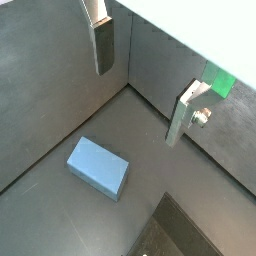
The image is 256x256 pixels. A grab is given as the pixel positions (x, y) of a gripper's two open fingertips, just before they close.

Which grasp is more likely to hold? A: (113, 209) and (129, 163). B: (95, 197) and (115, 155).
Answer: B

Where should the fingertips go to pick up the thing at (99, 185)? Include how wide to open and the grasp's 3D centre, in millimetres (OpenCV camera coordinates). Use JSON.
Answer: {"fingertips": [[93, 200], [103, 145]], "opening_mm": 87, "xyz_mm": [-49, 59, 297]}

